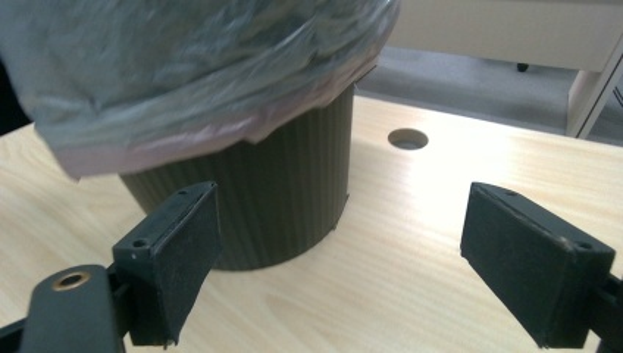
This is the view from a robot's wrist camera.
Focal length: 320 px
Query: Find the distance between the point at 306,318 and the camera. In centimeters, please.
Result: 23.5 cm
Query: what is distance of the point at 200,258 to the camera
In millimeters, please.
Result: 82 mm
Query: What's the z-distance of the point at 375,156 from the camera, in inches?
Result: 14.9 in
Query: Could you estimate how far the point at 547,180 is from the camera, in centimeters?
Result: 32.7 cm
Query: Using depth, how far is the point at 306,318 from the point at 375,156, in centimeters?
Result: 20.7 cm
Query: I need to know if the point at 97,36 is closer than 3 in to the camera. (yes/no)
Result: no
